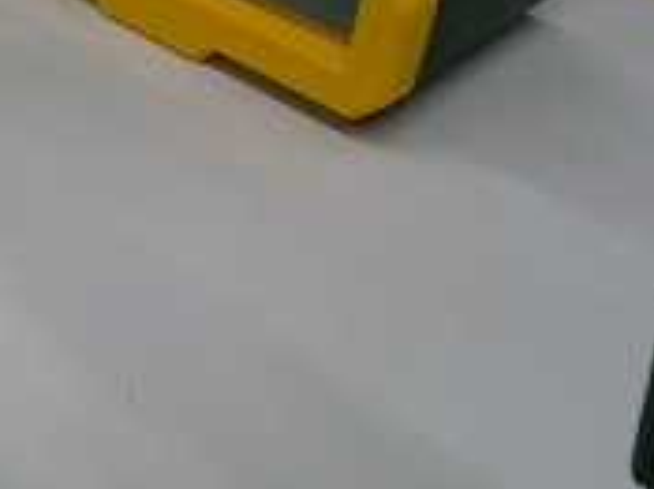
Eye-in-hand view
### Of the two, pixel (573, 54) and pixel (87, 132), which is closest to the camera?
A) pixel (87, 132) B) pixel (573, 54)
A

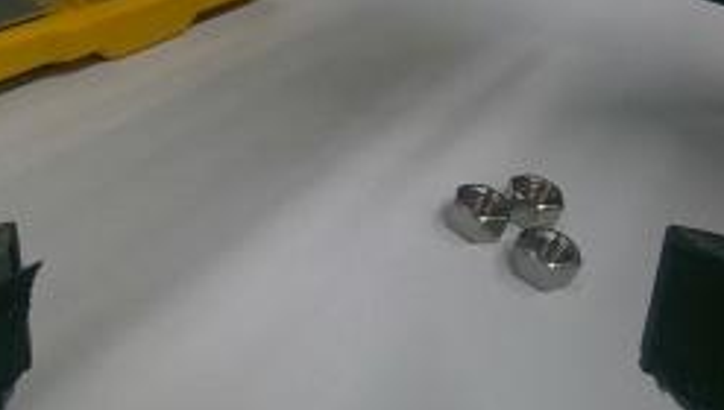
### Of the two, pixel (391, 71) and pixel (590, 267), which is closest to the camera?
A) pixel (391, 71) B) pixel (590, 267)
B

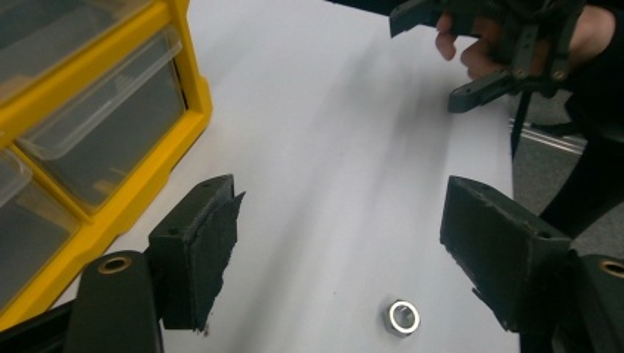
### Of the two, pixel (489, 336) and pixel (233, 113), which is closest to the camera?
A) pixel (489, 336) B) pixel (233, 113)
A

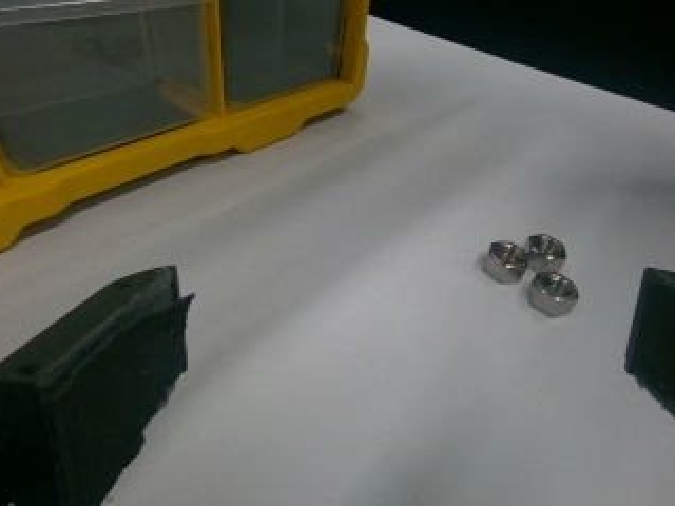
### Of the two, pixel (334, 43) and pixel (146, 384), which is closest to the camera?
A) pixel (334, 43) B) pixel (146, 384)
B

